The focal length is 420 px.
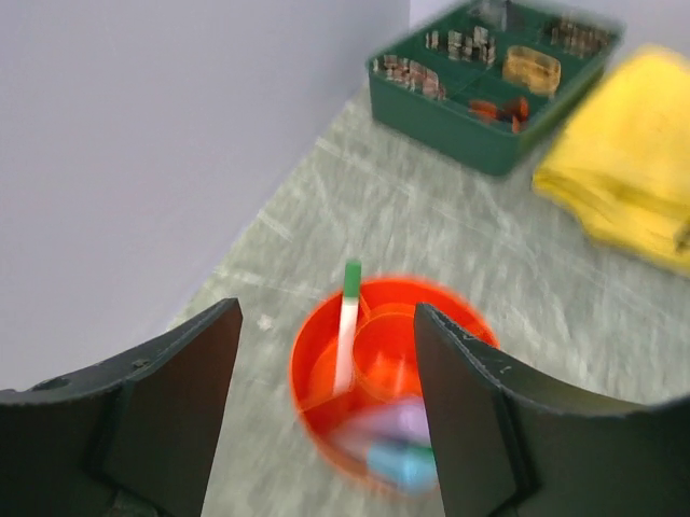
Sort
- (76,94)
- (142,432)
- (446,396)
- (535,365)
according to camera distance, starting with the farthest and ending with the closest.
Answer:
(535,365) > (76,94) > (446,396) > (142,432)

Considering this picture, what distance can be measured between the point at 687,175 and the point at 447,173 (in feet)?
0.851

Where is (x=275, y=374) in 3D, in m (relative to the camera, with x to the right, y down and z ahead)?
(-0.063, 0.105, 0.390)

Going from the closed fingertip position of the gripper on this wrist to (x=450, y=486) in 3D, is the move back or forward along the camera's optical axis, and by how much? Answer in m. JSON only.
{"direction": "back", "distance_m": 0.051}

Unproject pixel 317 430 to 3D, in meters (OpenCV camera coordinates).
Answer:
(-0.017, 0.111, 0.275)

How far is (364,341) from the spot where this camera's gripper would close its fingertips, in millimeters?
146

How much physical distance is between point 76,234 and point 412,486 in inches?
11.40

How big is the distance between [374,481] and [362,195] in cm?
34.5

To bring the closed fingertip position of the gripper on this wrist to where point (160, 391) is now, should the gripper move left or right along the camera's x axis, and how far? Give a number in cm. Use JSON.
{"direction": "left", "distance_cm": 3.2}

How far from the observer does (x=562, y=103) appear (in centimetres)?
50.3

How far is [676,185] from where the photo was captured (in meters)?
0.454

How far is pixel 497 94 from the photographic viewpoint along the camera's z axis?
557 millimetres

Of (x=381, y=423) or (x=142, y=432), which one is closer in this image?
(x=142, y=432)

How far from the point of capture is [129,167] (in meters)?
0.336

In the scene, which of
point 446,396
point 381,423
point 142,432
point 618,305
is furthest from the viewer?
point 618,305

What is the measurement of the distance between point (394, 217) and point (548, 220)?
177mm

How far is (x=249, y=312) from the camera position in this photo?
43.0cm

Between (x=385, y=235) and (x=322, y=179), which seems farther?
(x=322, y=179)

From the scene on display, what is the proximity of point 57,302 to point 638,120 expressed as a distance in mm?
649

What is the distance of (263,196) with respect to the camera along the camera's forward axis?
0.518m

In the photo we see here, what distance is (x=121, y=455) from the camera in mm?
72

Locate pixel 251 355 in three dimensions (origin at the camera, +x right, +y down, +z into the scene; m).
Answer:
(-0.088, 0.090, 0.402)

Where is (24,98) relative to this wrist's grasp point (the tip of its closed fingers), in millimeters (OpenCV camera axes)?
(-188, -116, 104)

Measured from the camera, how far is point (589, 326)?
15.86 inches

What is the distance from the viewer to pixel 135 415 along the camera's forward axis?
0.252 ft

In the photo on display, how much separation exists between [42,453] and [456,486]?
78mm

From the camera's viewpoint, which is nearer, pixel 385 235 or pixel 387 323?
pixel 387 323
